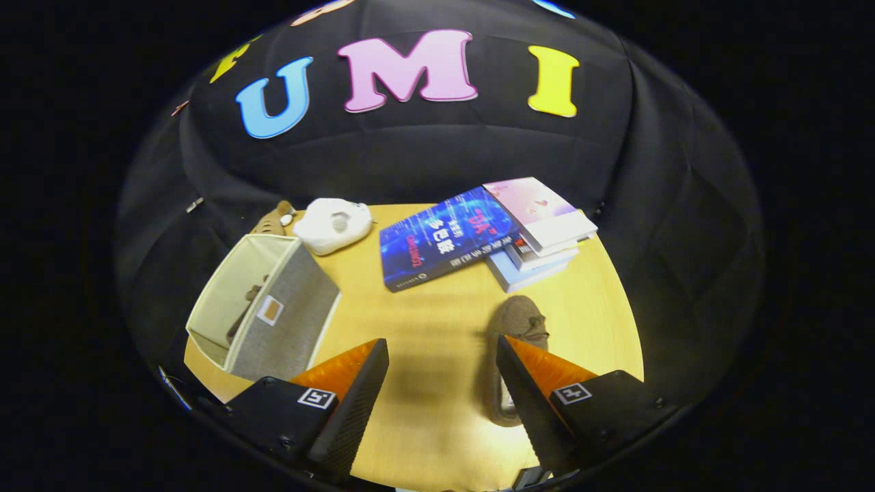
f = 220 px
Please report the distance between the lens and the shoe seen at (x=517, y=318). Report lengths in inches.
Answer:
Depth: 11.4 inches.
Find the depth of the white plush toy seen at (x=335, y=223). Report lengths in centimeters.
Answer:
Estimated at 44.0 centimeters.
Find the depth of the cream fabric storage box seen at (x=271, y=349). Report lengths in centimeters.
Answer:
Somewhere near 22.6 centimeters.
